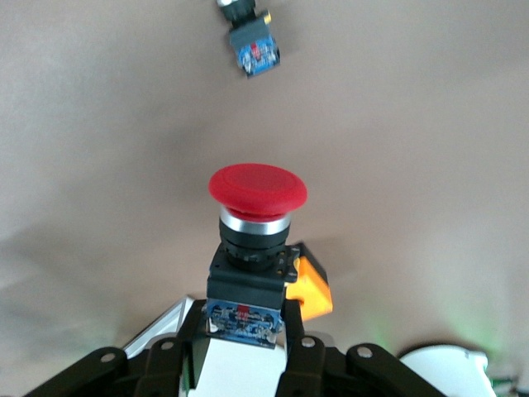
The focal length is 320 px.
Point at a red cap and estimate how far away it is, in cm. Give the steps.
Position in the image: (256, 192)
Opposite edges: (210, 192), (306, 192)
Apparent size = 306 - 210 = 96 px
Physical size: about 3.8 cm
Distance from the camera = focal length * physical size / apparent size = 320 * 3.8 / 96 = 12.7 cm
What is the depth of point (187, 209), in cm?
41.1
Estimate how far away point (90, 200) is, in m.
0.403
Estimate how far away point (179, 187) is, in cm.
39.0
